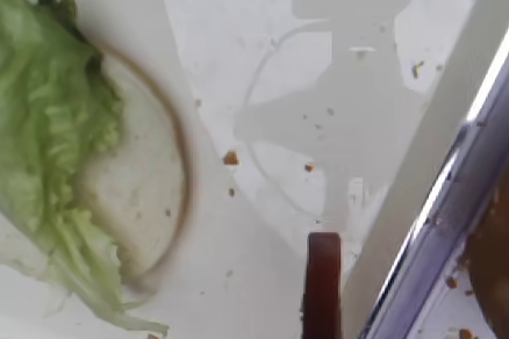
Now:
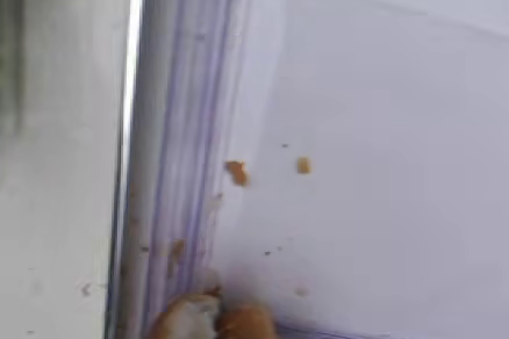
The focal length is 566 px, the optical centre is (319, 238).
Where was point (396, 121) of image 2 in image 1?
out of view
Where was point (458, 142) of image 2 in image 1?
out of view
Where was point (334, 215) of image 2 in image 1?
out of view
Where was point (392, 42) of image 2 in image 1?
out of view
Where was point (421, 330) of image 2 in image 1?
out of view
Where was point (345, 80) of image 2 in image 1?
out of view
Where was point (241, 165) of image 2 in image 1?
out of view
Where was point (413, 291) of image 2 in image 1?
out of view
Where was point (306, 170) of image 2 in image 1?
out of view
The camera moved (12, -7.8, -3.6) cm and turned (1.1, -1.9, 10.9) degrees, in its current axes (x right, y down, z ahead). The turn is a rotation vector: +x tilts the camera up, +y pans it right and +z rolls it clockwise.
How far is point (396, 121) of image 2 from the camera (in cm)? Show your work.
Match in image 1: out of view, so can't triangulate
Depth by eye ≈ 19.7 cm
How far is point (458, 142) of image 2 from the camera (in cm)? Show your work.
Match in image 1: out of view, so can't triangulate
Depth by eye ≈ 19.9 cm
